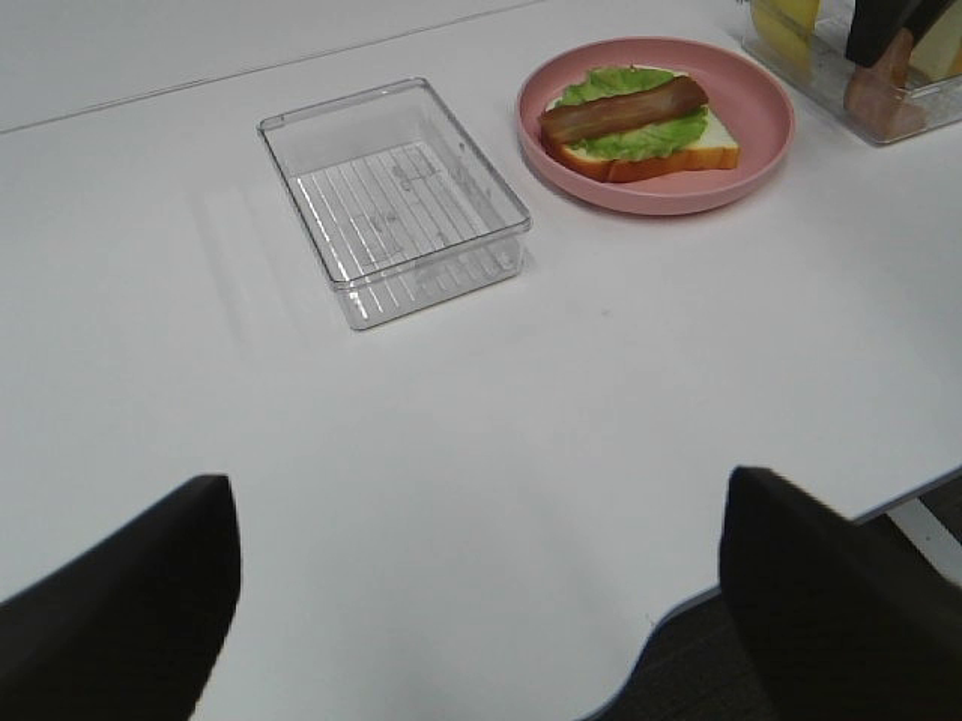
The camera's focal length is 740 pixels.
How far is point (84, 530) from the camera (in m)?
0.39
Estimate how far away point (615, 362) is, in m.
0.45
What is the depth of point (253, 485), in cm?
40.3
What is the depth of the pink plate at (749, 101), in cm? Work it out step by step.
Actual size ≈ 20.3 cm
Edge pixels: (517, 126), (792, 126)
Apparent size = 792 − 517 = 275 px
Depth = focal length × actual size ÷ apparent size = 740 × 20.3 ÷ 275 = 54.6 cm
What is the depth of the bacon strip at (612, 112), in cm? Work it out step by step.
Actual size ≈ 12.8 cm
Edge pixels: (543, 130), (704, 90)
Apparent size = √((704 − 543)² + (130 − 90)²) = 166 px
Depth = focal length × actual size ÷ apparent size = 740 × 12.8 ÷ 166 = 57.1 cm
